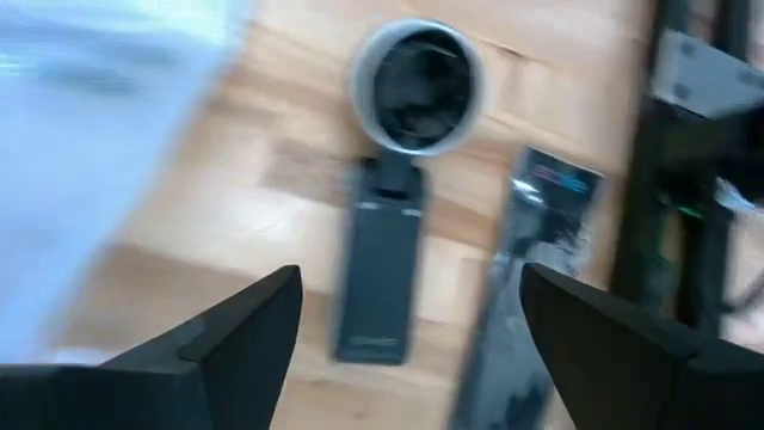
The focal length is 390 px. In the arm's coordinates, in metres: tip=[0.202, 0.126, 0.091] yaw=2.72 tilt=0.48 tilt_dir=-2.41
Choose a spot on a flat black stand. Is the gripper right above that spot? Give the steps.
Flat black stand: at (381, 287)
Spot straight below the gripper: (364, 266)
Offset right in the picture ≈ 0.009 m
Offset up in the picture ≈ -0.010 m
Picture right, in the arm's axes = (cos(yaw), sin(yaw)) = (cos(2.72), sin(2.72)) = (-0.912, 0.409)
Picture up, in the arm's axes = (-sin(yaw), cos(yaw)) = (-0.409, -0.912)
Move = offset right × picture right + offset up × picture up = 0.009 × (-0.912, 0.409) + (-0.010) × (-0.409, -0.912) = (-0.004, 0.013) m
Goal = tip + move = (0.202, 0.126) + (-0.004, 0.013) = (0.198, 0.139) m
Distance to move = √((-0.004)² + 0.013²) = 0.014 m
Lined up (within 0.02 m)? 0.014 < 0.02, so yes
